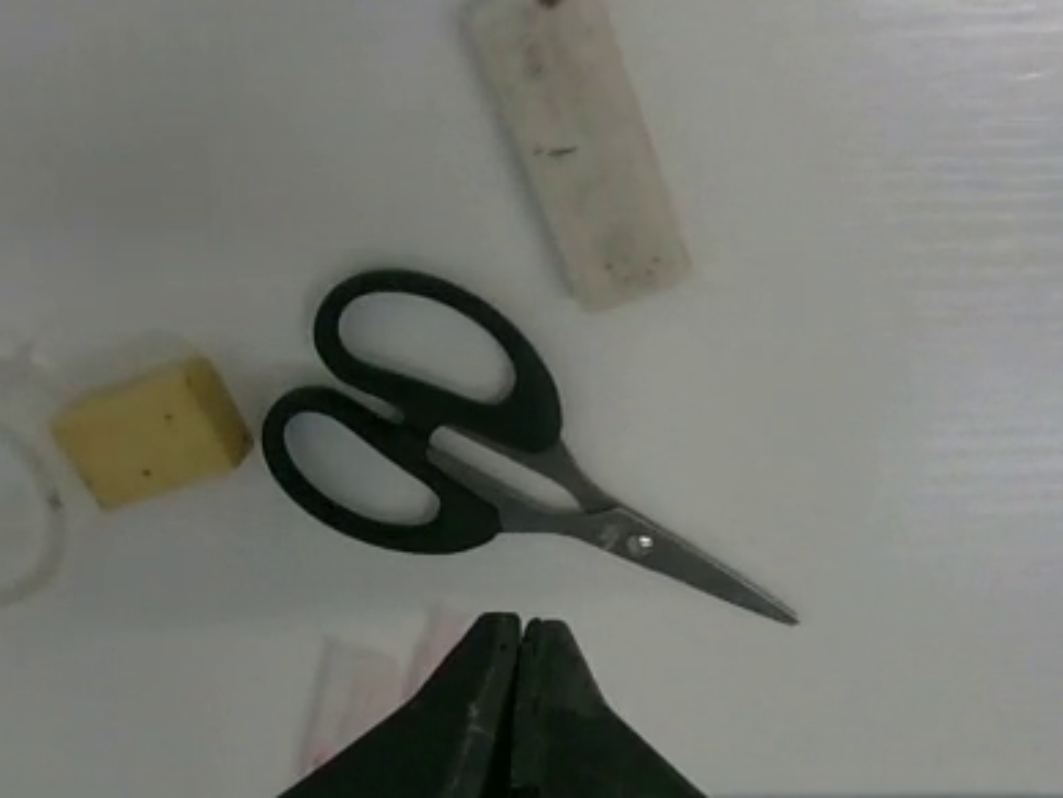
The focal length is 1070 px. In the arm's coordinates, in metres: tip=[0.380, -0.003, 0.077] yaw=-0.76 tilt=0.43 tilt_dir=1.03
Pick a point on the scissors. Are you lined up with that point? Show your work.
Scissors: pixel (520, 427)
Where the gripper would land: (570, 440)
Offset right in the picture ~ -0.010 m
Offset up in the picture ~ 0.003 m
Picture right, in the arm's axes = (cos(yaw), sin(yaw)) = (cos(-0.76), sin(-0.76)) = (0.725, -0.689)
Picture up, in the arm's axes = (-sin(yaw), cos(yaw)) = (0.689, 0.725)
Move = offset right * picture right + offset up * picture up = -0.010 * (0.725, -0.689) + 0.003 * (0.689, 0.725) = (-0.005, 0.009) m
New position = tip + move = (0.380, -0.003) + (-0.005, 0.009) = (0.375, 0.006) m
Length of the move = sqrt((-0.005)**2 + 0.009**2) = 0.010 m
Lined up (within 0.02 m)? 0.010 < 0.02, so yes
